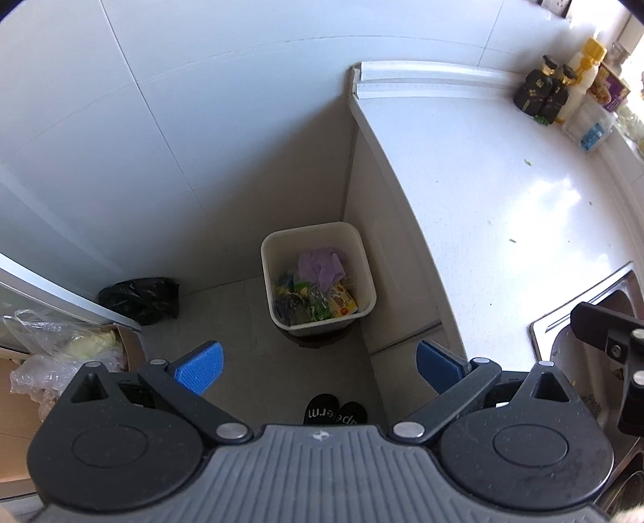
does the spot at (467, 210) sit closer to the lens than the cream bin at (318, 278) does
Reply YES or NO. YES.
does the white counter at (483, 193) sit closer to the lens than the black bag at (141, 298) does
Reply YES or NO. YES.
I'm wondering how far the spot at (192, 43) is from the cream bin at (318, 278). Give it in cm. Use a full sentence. The cream bin at (318, 278) and the spot at (192, 43) are 59.9cm apart.
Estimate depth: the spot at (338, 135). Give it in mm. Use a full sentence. From the lens, the spot at (338, 135) is about 558mm away.
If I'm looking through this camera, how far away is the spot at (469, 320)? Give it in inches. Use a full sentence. The depth of the spot at (469, 320) is 13.3in.
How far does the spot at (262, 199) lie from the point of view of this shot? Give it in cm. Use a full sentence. From the lens, the spot at (262, 199) is about 70.5cm away.
